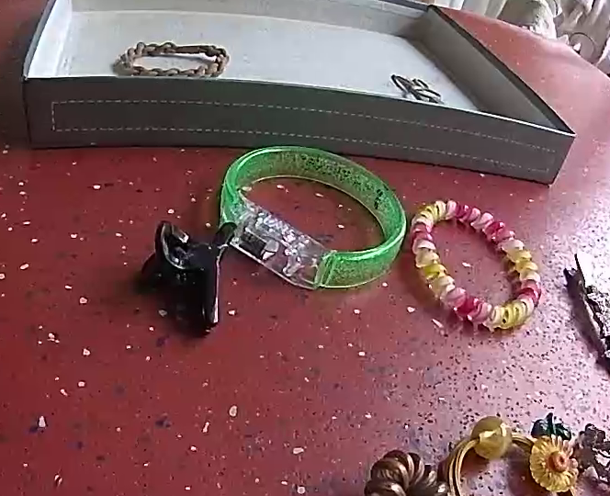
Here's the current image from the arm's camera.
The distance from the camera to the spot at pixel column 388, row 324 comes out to 20.0 centimetres.
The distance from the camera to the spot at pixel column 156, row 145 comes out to 25.1 centimetres.
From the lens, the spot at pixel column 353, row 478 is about 15.1 centimetres away.
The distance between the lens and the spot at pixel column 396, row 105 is 26.3 centimetres.
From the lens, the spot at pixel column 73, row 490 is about 12.7 centimetres away.
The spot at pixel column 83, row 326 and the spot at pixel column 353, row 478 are 9.6 centimetres apart.
